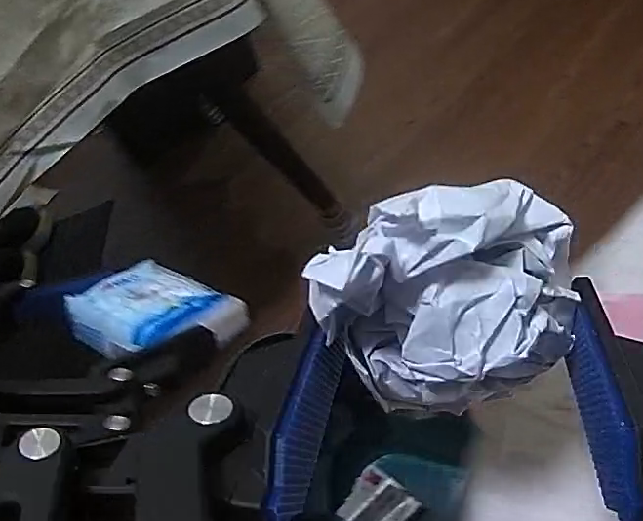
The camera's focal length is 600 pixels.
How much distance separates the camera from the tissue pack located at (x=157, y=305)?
242 millimetres.

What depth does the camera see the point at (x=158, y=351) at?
220 millimetres.

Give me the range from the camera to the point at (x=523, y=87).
951 millimetres.

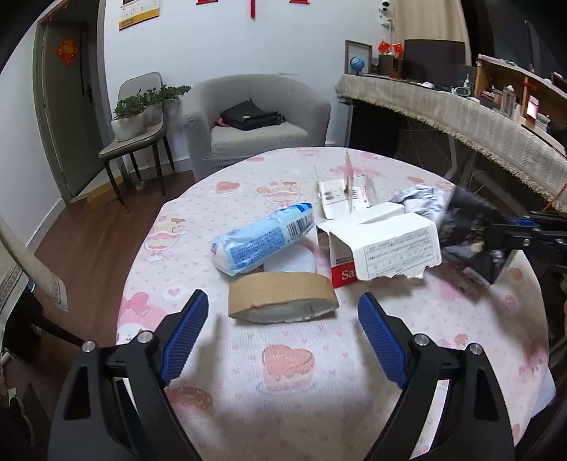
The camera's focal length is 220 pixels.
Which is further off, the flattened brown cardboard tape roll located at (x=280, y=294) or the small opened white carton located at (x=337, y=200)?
The small opened white carton.

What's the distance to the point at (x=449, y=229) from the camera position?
134 millimetres.

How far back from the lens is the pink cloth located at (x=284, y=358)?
114 millimetres.

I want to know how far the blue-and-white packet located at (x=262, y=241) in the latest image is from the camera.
132 millimetres.

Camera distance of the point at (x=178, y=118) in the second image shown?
1236 millimetres.

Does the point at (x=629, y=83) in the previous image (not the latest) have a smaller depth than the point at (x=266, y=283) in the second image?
No.

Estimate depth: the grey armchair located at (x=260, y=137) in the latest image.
927 millimetres.

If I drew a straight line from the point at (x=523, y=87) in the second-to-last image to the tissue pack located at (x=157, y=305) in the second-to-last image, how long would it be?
877 millimetres.

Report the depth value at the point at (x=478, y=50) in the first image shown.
1052 millimetres.

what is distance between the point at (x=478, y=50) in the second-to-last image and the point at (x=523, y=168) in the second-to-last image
324 millimetres.

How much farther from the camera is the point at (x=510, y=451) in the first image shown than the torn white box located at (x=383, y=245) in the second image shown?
30 millimetres.

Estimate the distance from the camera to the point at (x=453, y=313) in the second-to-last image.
94 millimetres.

